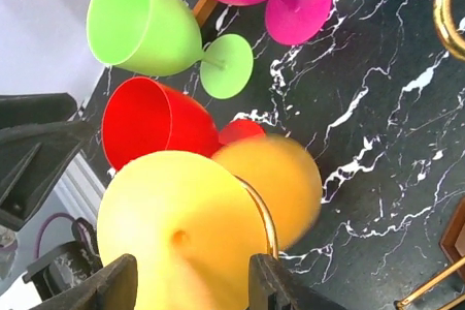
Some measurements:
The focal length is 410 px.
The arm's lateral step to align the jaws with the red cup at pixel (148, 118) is 5.1 centimetres left.
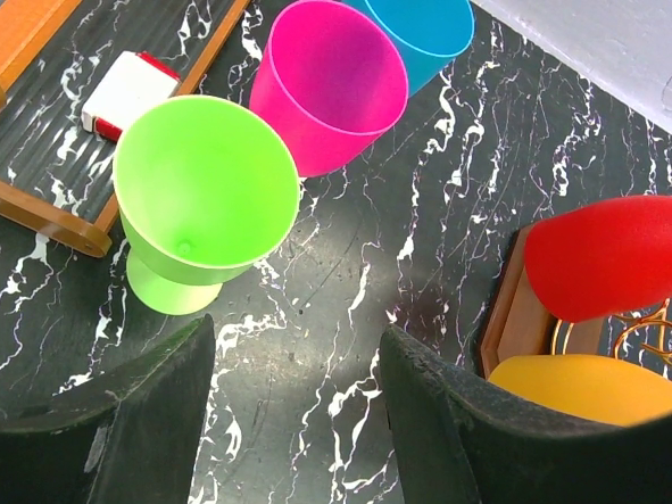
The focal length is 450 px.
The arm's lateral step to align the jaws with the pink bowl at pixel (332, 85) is 2.1 centimetres right.
